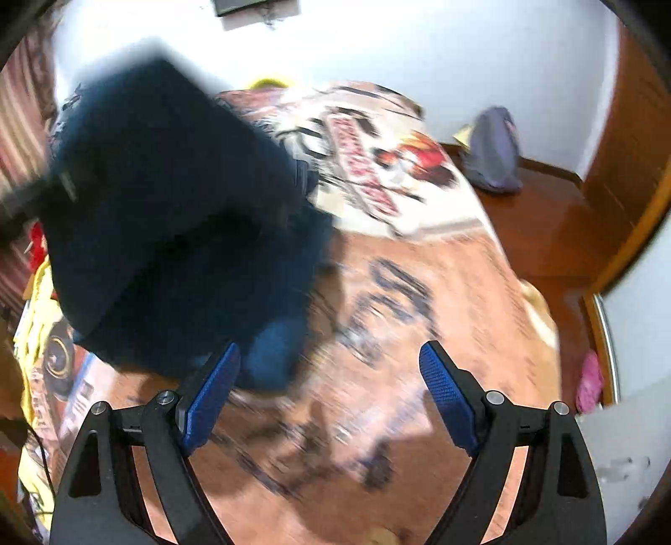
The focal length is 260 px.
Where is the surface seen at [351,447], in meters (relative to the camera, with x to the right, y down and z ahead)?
(0.018, 0.125, 0.160)

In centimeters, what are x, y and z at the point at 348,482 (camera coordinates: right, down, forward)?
(1.5, 14.6, 14.1)

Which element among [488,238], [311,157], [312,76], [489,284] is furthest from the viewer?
[312,76]

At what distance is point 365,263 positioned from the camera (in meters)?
0.27

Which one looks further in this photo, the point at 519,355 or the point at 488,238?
the point at 488,238

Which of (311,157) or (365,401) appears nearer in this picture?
(365,401)

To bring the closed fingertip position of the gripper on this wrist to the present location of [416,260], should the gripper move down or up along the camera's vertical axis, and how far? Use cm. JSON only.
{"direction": "up", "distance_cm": 5.4}

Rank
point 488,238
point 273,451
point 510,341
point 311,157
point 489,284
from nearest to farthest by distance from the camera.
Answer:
point 273,451, point 510,341, point 489,284, point 488,238, point 311,157

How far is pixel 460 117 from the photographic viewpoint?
108.8 centimetres

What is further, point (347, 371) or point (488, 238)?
point (488, 238)

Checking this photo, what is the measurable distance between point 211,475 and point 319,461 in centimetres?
8.3

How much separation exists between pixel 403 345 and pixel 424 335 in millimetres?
20

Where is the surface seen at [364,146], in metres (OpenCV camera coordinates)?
(0.068, -0.239, 0.428)

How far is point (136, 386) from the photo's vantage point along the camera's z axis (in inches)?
7.18

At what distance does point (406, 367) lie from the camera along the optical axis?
0.20 m

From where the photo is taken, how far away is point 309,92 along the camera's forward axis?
1.737 feet

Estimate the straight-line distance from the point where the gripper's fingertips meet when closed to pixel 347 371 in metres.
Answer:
0.09

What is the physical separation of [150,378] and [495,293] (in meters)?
0.34

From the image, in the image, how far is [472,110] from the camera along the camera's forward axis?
3.384 ft

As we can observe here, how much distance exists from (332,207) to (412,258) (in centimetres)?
12.0

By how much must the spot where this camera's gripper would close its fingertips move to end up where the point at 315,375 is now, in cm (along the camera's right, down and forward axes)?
(-1.1, 4.3, 7.0)

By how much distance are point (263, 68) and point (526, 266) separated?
5.134 feet

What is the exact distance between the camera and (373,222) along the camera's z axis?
12.30 inches

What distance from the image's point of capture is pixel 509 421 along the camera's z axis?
5.4cm

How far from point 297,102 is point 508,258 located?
91.0 cm

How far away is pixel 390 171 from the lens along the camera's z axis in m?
0.40

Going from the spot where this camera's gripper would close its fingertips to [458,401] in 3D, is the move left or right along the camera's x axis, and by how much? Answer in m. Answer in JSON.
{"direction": "right", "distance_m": 0.043}
